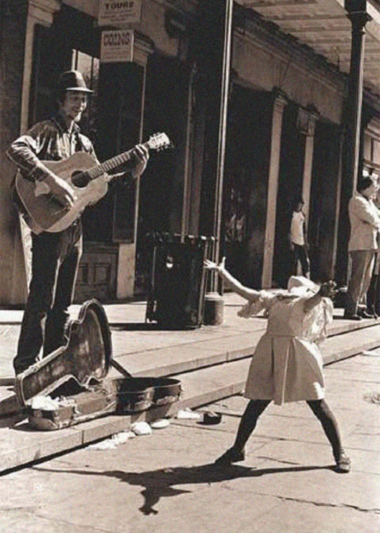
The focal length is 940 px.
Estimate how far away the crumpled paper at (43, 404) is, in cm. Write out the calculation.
Endpoints: (31, 401), (58, 404)
Actual span ≈ 16.3 cm
Span in the image = √((58 - 31)² + (404 - 401)²) = 27 px
Depth = focal length · actual span / span in the image = 940 · 16.3 / 27 = 567.5 cm
